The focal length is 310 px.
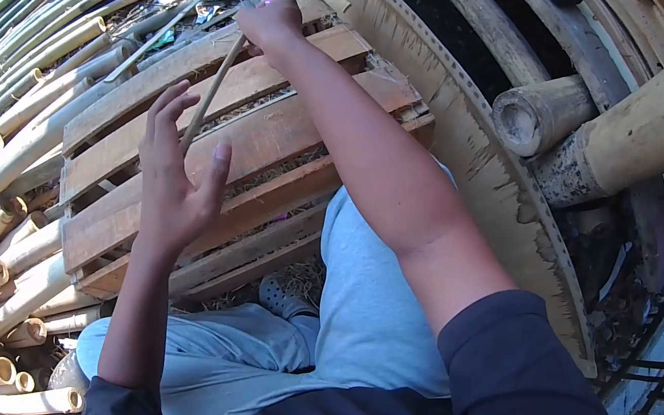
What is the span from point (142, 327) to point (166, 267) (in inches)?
3.03

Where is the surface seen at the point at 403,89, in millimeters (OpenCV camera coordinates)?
(100, -160, 398)

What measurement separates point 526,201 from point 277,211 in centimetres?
34.9

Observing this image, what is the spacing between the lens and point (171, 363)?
0.414 m

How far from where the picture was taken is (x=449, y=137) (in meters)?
0.485

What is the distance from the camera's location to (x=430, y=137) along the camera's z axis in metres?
0.413

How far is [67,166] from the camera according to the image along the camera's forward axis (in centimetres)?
40.7

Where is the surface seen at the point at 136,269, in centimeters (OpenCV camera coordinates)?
(-19.2, 6.3, 26.1)

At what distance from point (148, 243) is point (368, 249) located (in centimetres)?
23.1

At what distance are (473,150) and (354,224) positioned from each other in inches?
9.16

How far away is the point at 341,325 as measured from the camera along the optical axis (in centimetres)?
38.9

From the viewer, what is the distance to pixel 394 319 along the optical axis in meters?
0.337

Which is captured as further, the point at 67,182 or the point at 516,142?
the point at 67,182

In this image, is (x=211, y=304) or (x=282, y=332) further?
(x=211, y=304)

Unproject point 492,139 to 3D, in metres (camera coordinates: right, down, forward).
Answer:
(0.229, -0.094, 0.394)

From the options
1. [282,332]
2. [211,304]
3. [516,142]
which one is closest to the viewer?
[516,142]

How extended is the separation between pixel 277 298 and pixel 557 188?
0.589m

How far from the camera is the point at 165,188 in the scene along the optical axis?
0.806 feet

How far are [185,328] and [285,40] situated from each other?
18.51 inches

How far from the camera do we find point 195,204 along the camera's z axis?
9.94 inches

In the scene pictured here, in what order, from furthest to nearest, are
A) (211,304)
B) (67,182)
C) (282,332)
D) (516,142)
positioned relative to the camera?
(211,304) → (282,332) → (67,182) → (516,142)

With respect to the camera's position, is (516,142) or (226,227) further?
(226,227)

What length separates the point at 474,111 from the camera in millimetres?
404
